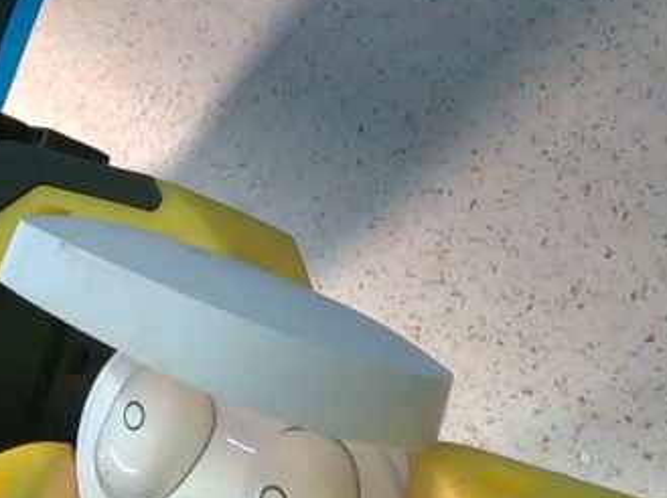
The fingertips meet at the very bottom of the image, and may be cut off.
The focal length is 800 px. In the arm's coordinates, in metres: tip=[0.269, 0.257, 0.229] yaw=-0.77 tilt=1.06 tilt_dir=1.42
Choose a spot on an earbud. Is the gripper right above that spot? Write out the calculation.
Earbud: at (301, 478)
Going straight down, the gripper lands at: (275, 481)
Gap right in the image ~ 0.004 m
Gap up in the image ~ 0.001 m
Image right, in the arm's axes = (cos(yaw), sin(yaw)) = (cos(-0.77), sin(-0.77)) = (0.718, -0.696)
Image up, in the arm's axes = (-sin(yaw), cos(yaw)) = (0.696, 0.718)
Move = gap right * image right + gap up * image up = 0.004 * (0.718, -0.696) + 0.001 * (0.696, 0.718) = (0.004, -0.002) m
Goal = tip + move = (0.269, 0.257) + (0.004, -0.002) = (0.273, 0.255) m
Distance to move = sqrt(0.004**2 + (-0.002)**2) = 0.004 m
Lined up (within 0.02 m)? 0.004 < 0.02, so yes
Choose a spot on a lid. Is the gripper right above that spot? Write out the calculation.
Lid: at (234, 330)
Going straight down, the gripper lands at: (275, 481)
Gap right in the image ~ 0.013 m, after correcting for the viewing angle (in raw pixels, the point is left of the landing spot)
Gap up in the image ~ 0.015 m
Image right, in the arm's axes = (cos(yaw), sin(yaw)) = (cos(-0.77), sin(-0.77)) = (0.718, -0.696)
Image up, in the arm's axes = (-sin(yaw), cos(yaw)) = (0.696, 0.718)
Move = gap right * image right + gap up * image up = 0.013 * (0.718, -0.696) + 0.015 * (0.696, 0.718) = (0.020, 0.002) m
Goal = tip + move = (0.269, 0.257) + (0.020, 0.002) = (0.289, 0.259) m
Distance to move = sqrt(0.020**2 + 0.002**2) = 0.02010 m
Lined up (within 0.02 m)? 0.02010 >= 0.02, so no
